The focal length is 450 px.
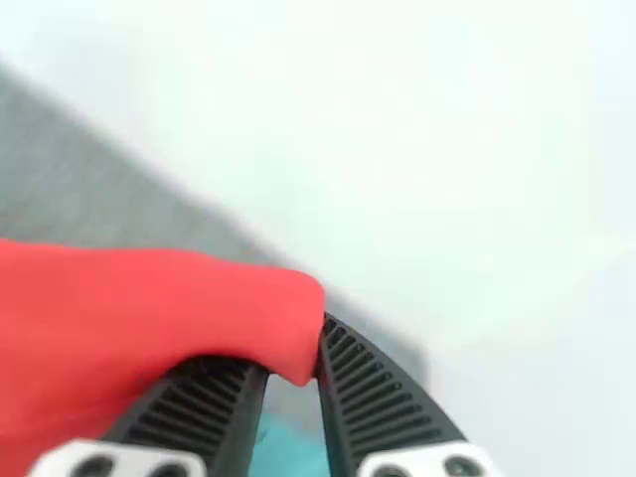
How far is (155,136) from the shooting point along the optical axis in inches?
20.25

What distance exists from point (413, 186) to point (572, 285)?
0.275 meters

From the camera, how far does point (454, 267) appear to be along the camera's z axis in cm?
60.4

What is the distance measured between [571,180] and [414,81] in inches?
8.47

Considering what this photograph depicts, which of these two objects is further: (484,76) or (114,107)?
(114,107)

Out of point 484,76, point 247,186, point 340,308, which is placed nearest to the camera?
point 484,76

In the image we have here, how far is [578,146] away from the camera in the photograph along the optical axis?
1.568 feet

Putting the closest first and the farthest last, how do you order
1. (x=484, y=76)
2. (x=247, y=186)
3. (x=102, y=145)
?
(x=484, y=76), (x=102, y=145), (x=247, y=186)

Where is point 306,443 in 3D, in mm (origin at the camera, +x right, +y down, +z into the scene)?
(-20, 191, 420)

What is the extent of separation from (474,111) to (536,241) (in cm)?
20.3

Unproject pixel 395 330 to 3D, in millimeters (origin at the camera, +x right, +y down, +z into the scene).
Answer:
(103, 141, 691)

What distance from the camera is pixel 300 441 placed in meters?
0.418

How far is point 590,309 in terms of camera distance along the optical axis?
58.2 cm

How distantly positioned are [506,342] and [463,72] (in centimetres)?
39.8

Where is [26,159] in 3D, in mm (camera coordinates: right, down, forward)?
(-283, -75, 422)

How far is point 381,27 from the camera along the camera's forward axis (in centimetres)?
41.7

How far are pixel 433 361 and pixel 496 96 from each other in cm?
42.6

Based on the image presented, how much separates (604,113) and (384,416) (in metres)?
0.486

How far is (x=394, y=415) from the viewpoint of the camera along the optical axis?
0.088m

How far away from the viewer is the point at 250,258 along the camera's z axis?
555mm

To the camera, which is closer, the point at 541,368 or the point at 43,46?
the point at 43,46

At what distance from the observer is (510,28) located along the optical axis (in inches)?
16.20
